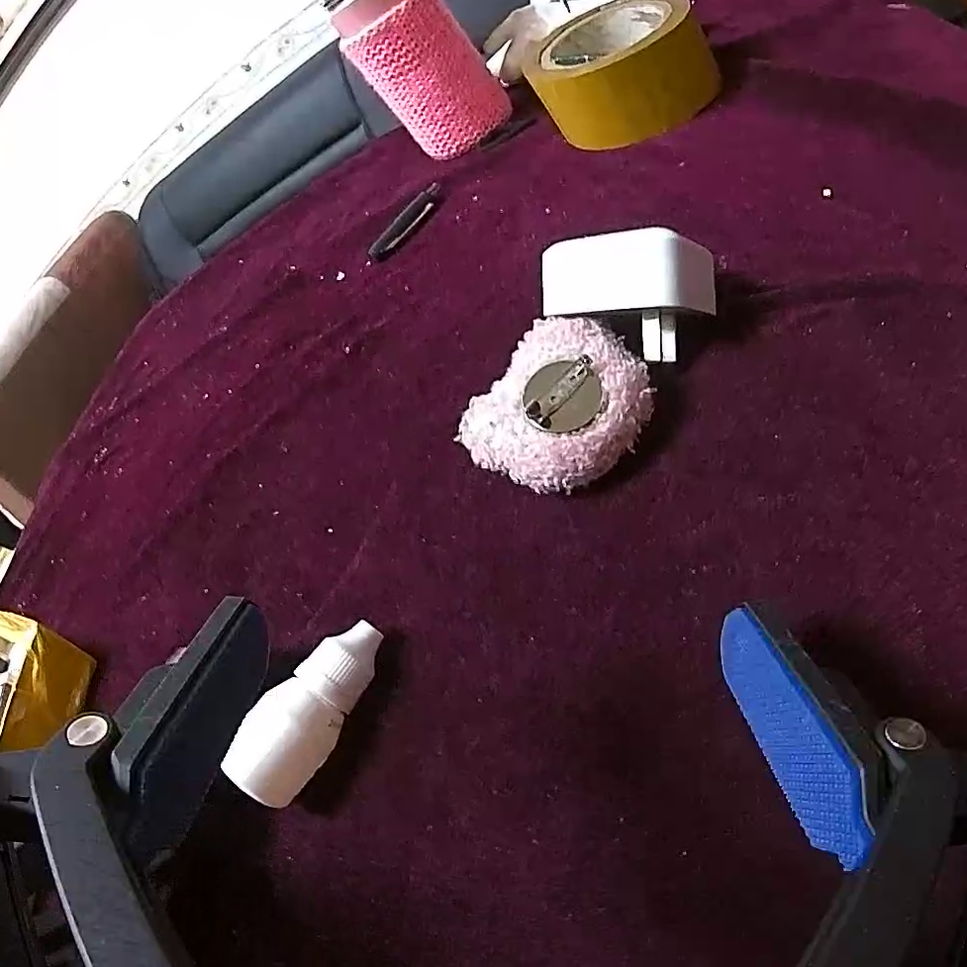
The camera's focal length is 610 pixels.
If a robot cleared objects in order of distance from the camera, nearest first, would the pink knitted flask be cleared before the white plug adapter?
no
Does moving the pink knitted flask leftward, as the camera sees it, eat into the gap between it and the yellow tape roll?
no
If the yellow tape roll and the white plug adapter were towed in a line straight toward the camera, would the yellow tape roll be in front?
no
To carry something from the pink knitted flask over to the yellow tape roll, which direction in the camera image does the arm travel, left or right?
right
If the photo is trimmed a little at a time from the bottom, which of the yellow tape roll or the pink fuzzy brooch gets cut off first?
the pink fuzzy brooch
